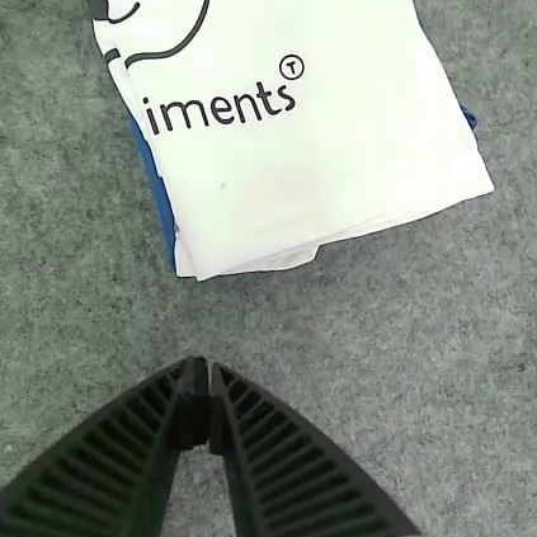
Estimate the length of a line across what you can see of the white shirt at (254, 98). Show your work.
Real size ≈ 14.4 cm
Endpoints: (137, 138), (429, 41)
Apparent size = sqrt((429 - 137)^2 + (138 - 41)^2) = 308 px
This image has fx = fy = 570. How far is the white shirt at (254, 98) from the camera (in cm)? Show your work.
Depth = focal length * real size / apparent size = 570 * 14.4 / 308 = 26.6 cm
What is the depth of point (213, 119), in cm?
25.5
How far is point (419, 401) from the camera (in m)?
0.302
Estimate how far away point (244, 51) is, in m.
0.268
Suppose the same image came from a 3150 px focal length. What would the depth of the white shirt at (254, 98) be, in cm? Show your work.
Depth = focal length * real size / apparent size = 3150 * 14.4 / 308 = 147.3 cm
